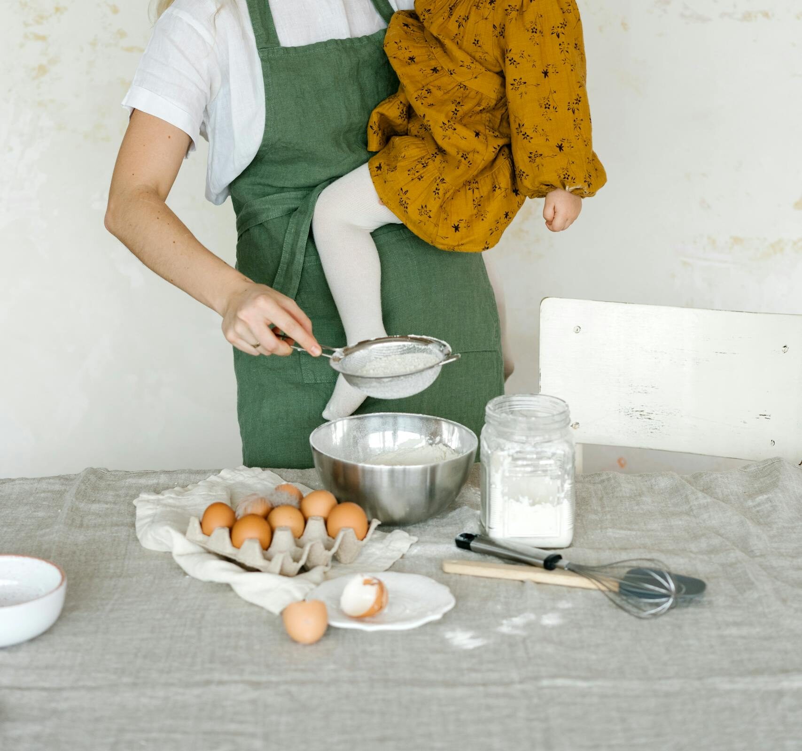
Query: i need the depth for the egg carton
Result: about 1.42 m
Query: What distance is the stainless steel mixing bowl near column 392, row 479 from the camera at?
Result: about 1.50 m
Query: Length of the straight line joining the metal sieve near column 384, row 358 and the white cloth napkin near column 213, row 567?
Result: about 0.36 m
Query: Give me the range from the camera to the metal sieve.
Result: about 1.61 m
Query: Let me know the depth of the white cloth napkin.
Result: about 1.39 m
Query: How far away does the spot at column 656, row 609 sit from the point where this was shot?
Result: about 1.32 m
